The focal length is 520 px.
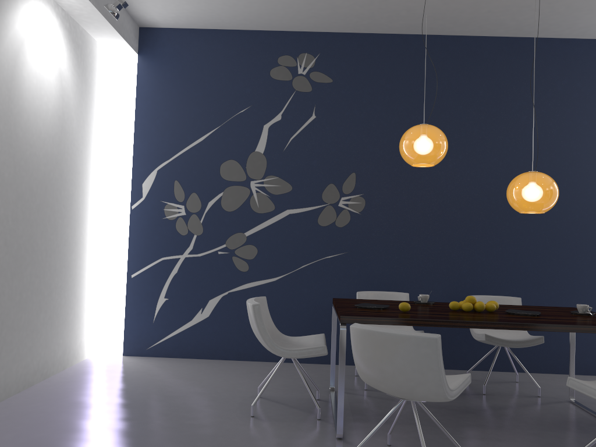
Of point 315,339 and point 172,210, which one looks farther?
point 172,210

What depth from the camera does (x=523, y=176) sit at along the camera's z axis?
149 inches

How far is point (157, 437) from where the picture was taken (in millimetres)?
3195

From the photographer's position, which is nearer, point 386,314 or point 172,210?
point 386,314

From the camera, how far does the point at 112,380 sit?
446 centimetres

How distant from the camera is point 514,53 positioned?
5.44 m

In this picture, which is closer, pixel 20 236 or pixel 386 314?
pixel 386 314

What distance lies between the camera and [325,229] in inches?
213

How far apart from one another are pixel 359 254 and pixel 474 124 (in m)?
1.82

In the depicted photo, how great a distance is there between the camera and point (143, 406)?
3788mm

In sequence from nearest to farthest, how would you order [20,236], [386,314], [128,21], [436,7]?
[386,314] < [20,236] < [436,7] < [128,21]

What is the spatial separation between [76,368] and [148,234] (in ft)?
4.82

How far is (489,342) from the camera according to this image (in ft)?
14.5

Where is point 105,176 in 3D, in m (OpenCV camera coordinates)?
(-2.06, -0.50, 5.52)

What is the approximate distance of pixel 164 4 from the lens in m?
5.00

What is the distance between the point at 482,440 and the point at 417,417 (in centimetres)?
87

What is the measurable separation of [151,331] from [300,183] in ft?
7.22

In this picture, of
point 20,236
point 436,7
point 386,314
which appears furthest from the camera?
point 436,7

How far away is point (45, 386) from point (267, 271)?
7.42 ft

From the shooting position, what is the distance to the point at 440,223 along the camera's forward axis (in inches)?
212

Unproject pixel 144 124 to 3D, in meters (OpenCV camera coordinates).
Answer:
(-1.64, -1.05, 5.50)

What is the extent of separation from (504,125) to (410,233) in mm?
1507

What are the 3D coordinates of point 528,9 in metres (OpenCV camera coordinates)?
(2.15, -2.00, 4.81)
